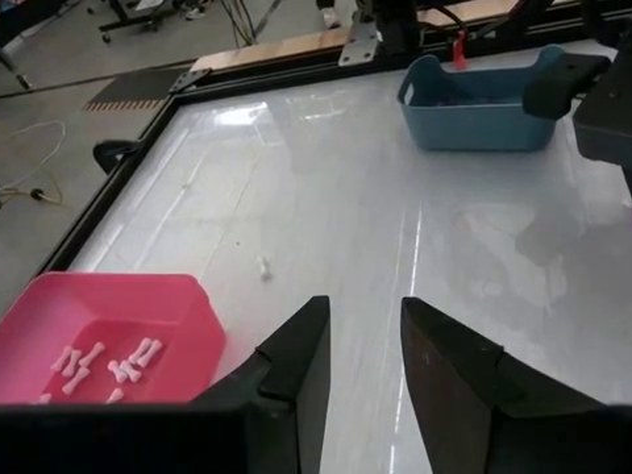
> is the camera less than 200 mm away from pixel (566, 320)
no
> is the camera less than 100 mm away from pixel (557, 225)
no
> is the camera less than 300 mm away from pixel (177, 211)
no
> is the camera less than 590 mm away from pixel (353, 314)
yes
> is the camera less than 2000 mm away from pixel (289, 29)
no
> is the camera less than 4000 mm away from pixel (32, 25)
no
